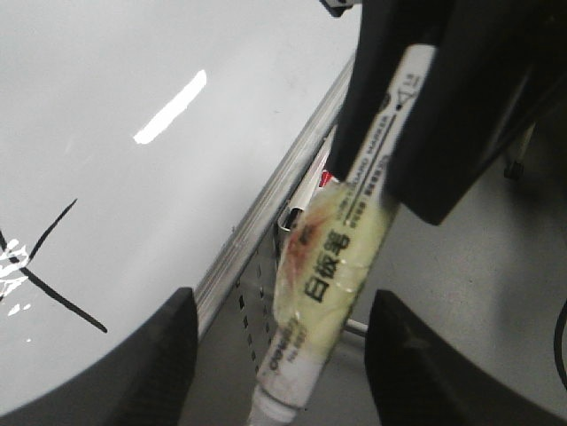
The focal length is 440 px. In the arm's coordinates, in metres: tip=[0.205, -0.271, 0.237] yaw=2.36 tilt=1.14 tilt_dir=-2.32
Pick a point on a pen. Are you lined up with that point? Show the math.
Pen: at (328, 267)
Where the gripper would land if lowered vertically: (282, 319)
Offset right in the image ~ 0.013 m
Offset up in the image ~ 0.008 m
Image right, in the arm's axes = (cos(yaw), sin(yaw)) = (cos(2.36), sin(2.36)) = (-0.710, 0.704)
Image up, in the arm's axes = (-sin(yaw), cos(yaw)) = (-0.704, -0.710)
Move = offset right * image right + offset up * image up = 0.013 * (-0.710, 0.704) + 0.008 * (-0.704, -0.710) = (-0.015, 0.003) m
New position = tip + move = (0.205, -0.271) + (-0.015, 0.003) = (0.190, -0.268) m
Distance to move = sqrt((-0.015)**2 + 0.003**2) = 0.015 m
Lined up (within 0.02 m)? 0.015 < 0.02, so yes
